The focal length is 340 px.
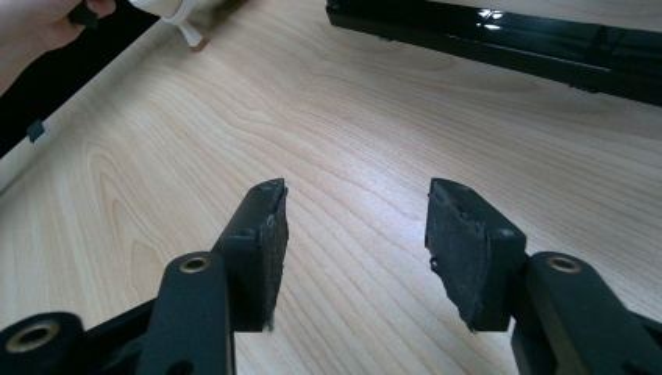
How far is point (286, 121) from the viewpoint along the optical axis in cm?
24.0

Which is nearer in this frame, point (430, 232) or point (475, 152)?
point (430, 232)

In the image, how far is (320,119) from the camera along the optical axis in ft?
0.74

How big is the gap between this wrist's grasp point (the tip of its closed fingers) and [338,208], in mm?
72

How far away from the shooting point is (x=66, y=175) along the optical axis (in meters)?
0.33

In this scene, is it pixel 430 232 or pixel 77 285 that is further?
pixel 77 285

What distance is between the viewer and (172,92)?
33.2 cm

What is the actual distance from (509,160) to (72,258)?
1.000ft

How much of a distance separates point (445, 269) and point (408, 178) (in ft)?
0.29

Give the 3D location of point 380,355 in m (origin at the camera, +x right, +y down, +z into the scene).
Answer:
(0.020, 0.069, 0.138)

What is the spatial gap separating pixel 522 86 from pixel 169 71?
1.107 ft

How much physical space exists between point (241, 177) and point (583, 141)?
0.19 m

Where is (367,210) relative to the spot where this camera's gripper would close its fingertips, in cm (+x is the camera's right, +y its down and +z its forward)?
(1.1, 0.5, 6.4)

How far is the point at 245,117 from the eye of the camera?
10.28 inches

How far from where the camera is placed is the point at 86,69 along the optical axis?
18.96 inches

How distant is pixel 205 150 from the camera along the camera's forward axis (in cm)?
26.0

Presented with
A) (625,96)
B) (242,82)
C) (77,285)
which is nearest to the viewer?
(625,96)

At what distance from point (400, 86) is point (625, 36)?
10.9 cm

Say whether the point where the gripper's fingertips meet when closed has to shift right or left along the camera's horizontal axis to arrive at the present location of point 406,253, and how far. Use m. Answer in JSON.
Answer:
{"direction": "right", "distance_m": 0.026}

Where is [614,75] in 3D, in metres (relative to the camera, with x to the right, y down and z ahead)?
(0.127, -0.050, 0.150)

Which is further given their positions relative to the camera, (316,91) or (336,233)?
(316,91)

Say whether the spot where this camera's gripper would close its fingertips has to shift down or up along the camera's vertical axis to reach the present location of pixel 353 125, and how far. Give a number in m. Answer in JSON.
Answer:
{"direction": "up", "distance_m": 0.045}

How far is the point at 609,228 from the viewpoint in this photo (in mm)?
130

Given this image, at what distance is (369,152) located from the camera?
0.20m

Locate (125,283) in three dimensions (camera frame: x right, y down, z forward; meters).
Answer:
(-0.133, 0.063, 0.220)

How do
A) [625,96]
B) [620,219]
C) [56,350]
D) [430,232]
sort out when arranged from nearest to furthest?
[56,350], [430,232], [620,219], [625,96]

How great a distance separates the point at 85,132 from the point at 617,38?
451mm
